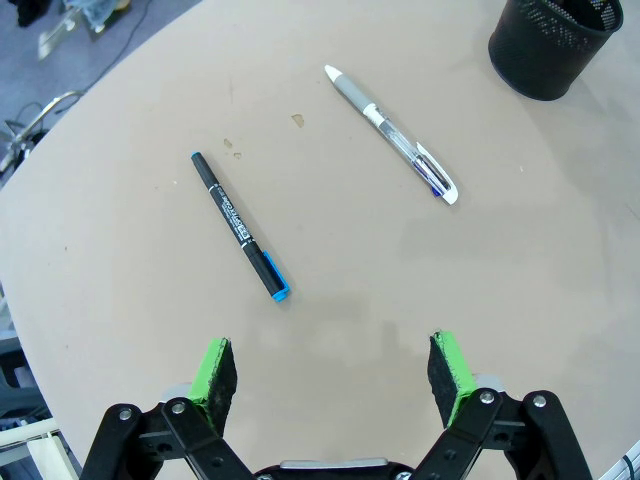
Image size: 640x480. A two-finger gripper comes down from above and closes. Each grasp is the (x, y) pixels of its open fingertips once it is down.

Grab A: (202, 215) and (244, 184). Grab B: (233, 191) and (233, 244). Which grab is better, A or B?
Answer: A

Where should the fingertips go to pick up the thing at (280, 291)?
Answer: [[219, 235], [253, 209]]

